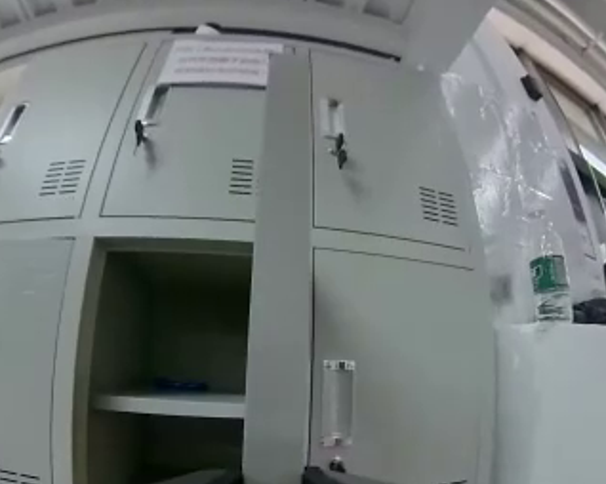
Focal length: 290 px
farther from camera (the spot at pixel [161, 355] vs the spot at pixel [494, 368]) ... The spot at pixel [161, 355].
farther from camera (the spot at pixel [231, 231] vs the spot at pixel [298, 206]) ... The spot at pixel [231, 231].
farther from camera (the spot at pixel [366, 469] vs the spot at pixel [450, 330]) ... The spot at pixel [450, 330].
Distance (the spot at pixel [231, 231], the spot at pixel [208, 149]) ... 14.1 cm.
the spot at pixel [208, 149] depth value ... 42.0 cm.
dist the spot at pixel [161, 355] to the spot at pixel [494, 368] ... 69.2 cm.
